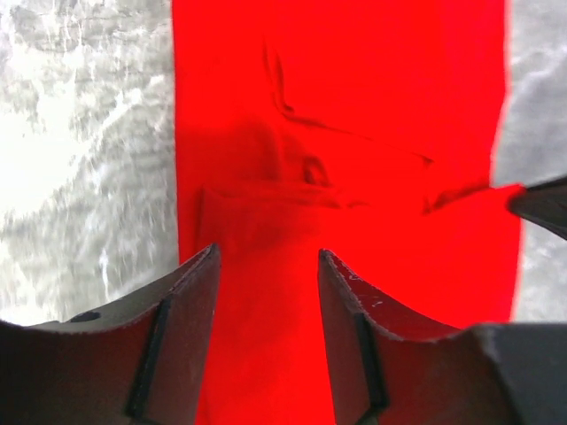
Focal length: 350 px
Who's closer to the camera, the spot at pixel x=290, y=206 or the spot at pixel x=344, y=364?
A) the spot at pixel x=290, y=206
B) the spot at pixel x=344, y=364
B) the spot at pixel x=344, y=364

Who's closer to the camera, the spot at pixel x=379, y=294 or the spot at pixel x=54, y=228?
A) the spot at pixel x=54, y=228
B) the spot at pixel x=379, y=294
B) the spot at pixel x=379, y=294

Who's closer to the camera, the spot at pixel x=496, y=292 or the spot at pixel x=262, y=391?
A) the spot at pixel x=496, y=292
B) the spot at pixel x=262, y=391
B) the spot at pixel x=262, y=391

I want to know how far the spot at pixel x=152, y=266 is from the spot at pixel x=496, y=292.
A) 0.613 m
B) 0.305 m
B) 0.305 m

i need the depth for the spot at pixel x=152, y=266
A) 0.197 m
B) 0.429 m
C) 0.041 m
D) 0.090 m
A) 0.197 m

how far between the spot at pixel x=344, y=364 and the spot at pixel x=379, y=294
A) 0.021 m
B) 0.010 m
A) 0.021 m

